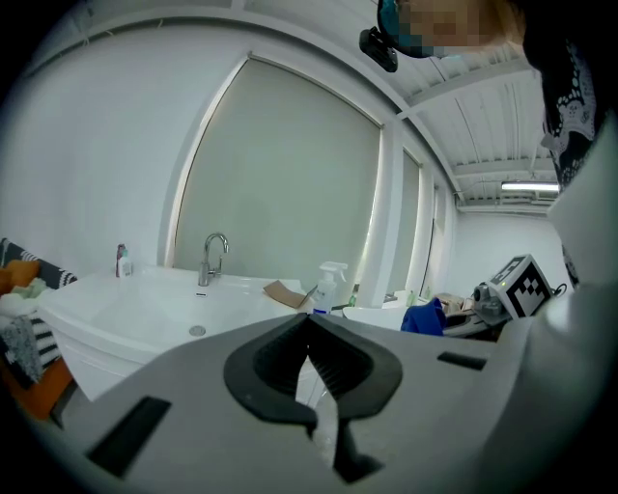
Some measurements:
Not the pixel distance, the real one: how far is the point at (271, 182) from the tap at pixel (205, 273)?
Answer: 27.3 inches
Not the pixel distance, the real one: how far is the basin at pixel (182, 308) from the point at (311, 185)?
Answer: 42.9 inches
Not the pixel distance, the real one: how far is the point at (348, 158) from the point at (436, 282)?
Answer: 109.2 inches
